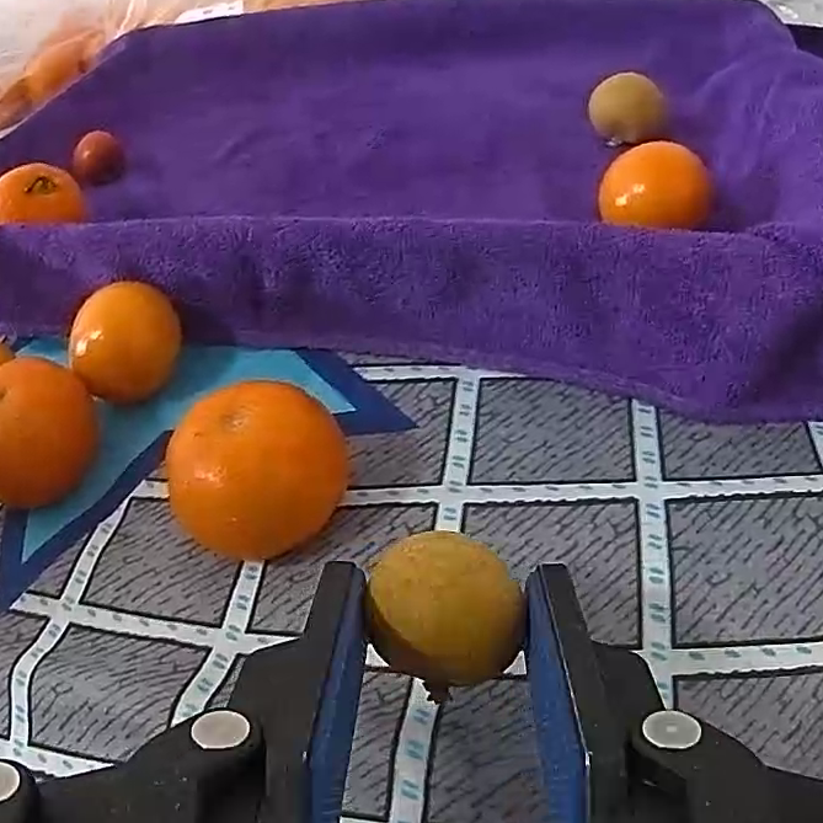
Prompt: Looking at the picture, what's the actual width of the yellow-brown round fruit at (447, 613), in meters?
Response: It's about 0.023 meters across.

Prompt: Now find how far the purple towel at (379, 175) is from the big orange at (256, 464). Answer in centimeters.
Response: About 14.9 centimeters apart.

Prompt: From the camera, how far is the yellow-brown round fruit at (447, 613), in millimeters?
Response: About 104 millimeters from the camera.

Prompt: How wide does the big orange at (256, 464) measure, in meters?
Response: 0.039 meters, roughly.

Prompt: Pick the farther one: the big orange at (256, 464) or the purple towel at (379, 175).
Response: The farther one is the purple towel.

